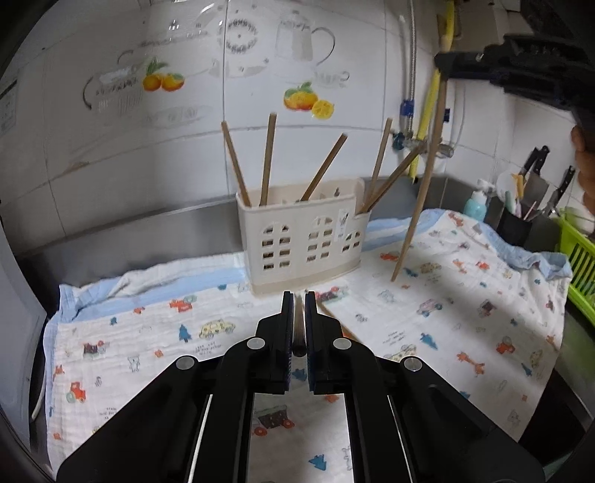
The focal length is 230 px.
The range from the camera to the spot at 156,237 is 31.3 cm.
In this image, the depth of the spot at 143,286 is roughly 30.4 cm.
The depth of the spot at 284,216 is 27.0 cm.
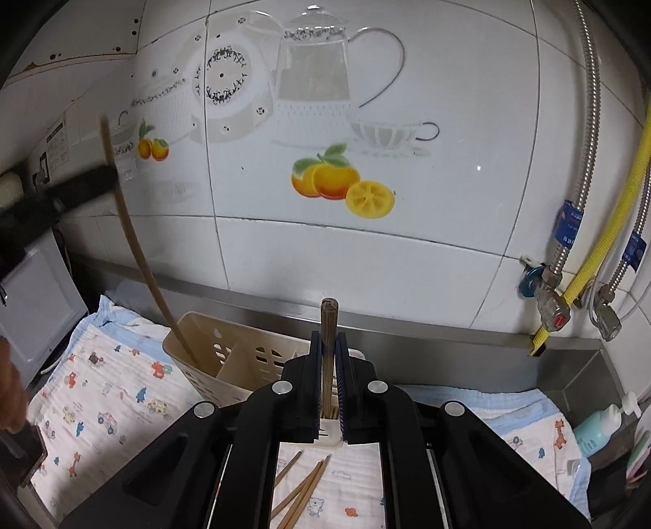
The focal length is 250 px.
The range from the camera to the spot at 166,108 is 19.8 cm.
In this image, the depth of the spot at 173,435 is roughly 5.3 cm.
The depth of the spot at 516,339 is 26.2 cm.
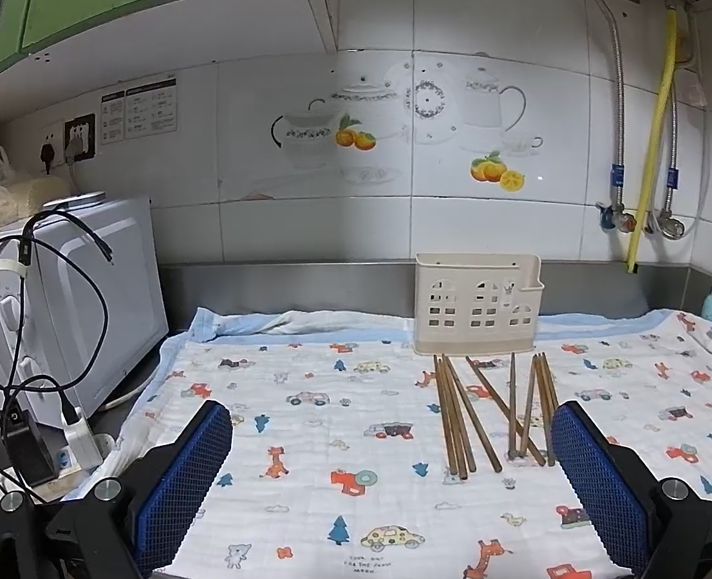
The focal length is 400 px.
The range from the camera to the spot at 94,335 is 43.1 cm.
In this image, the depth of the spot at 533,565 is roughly 23.6 cm.
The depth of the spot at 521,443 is 37.9 cm.
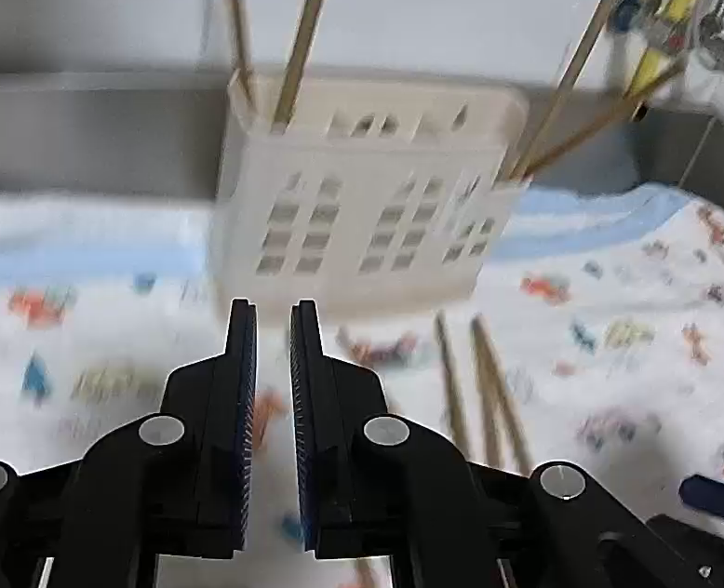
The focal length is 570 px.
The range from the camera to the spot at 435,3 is 38.9 cm.
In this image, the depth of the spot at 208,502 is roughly 7.5 cm.
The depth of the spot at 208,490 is 7.6 cm.
